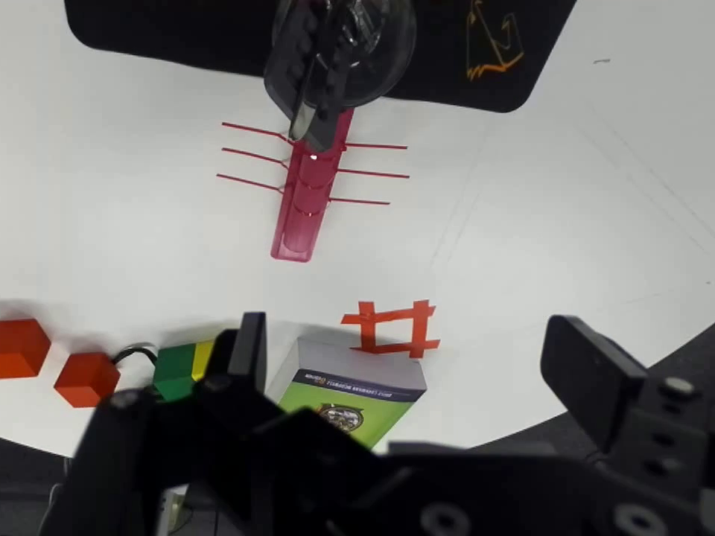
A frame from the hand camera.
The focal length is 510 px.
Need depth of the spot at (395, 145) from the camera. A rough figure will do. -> Roughly 47 cm.
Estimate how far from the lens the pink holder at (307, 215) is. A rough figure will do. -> Roughly 47 cm.
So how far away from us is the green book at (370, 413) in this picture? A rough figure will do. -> Roughly 68 cm.
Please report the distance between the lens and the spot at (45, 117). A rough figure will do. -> Roughly 40 cm.
